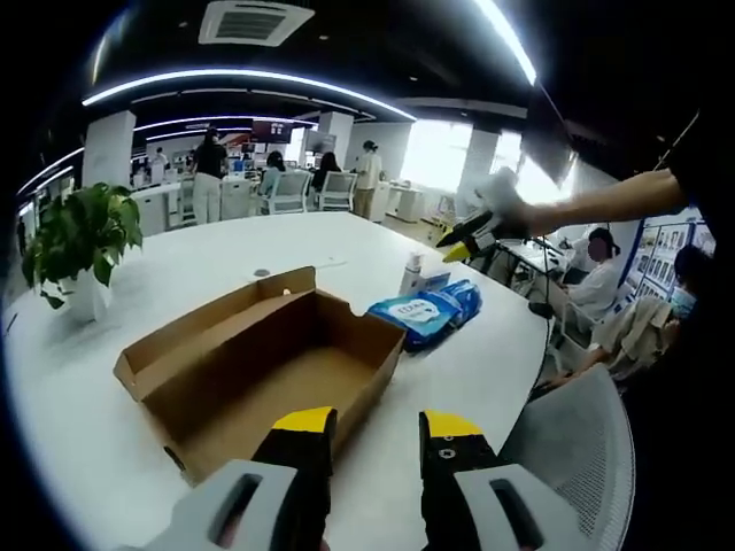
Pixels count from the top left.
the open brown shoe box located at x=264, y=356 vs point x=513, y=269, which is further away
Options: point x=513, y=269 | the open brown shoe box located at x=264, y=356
point x=513, y=269
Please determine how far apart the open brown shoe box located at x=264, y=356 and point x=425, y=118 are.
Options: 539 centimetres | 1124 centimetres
539 centimetres
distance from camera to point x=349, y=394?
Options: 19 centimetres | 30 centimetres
30 centimetres
